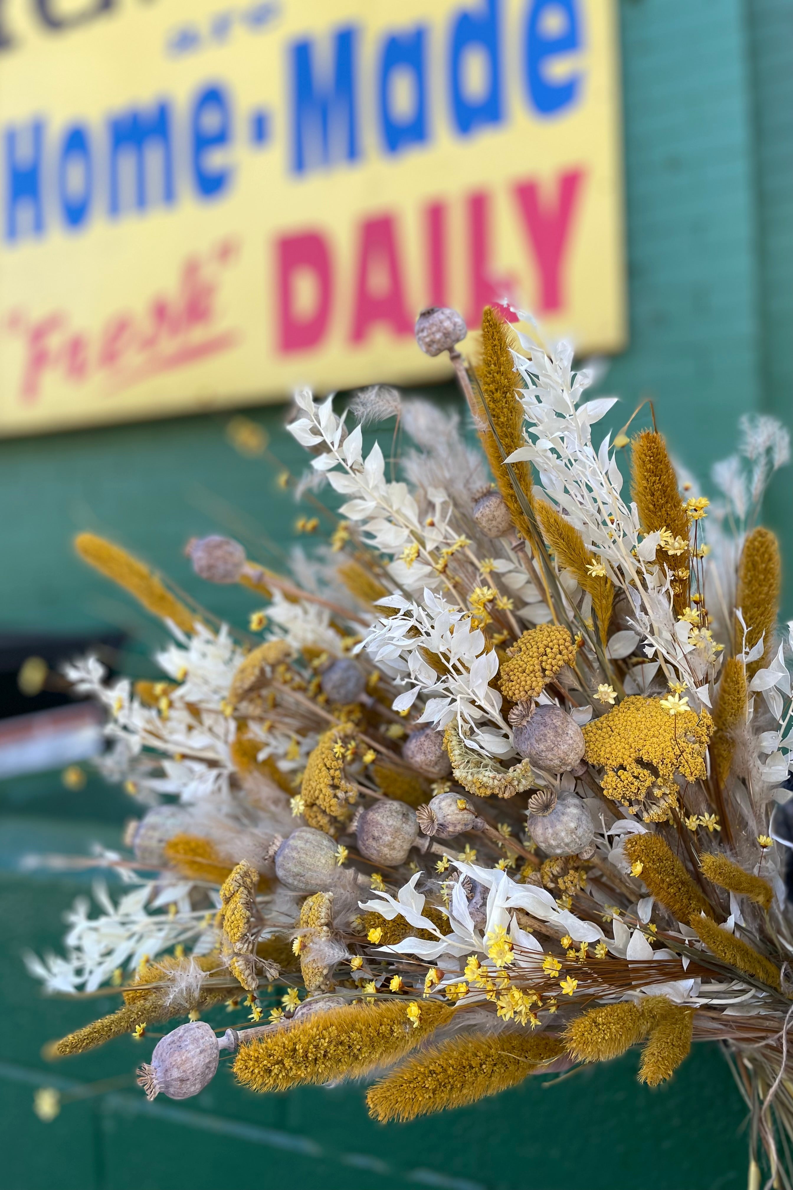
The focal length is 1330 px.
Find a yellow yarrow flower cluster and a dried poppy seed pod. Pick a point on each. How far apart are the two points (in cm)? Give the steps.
Yellow yarrow flower cluster: pixel (648, 752), depth ≈ 60.7 cm
Dried poppy seed pod: pixel (184, 1062), depth ≈ 57.9 cm
Gap in the image plane ≈ 24.5 cm
Depth gap = 60.7 − 57.9 = 2.8 cm
Total distance = √(gap in the image plane² + depth gap²) = √(24.5² + 2.8²) = 24.7 cm
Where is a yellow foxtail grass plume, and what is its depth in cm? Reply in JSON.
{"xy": [503, 413], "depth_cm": 62.6}
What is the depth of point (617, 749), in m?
0.61
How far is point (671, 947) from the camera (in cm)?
64.4
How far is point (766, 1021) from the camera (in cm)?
65.2
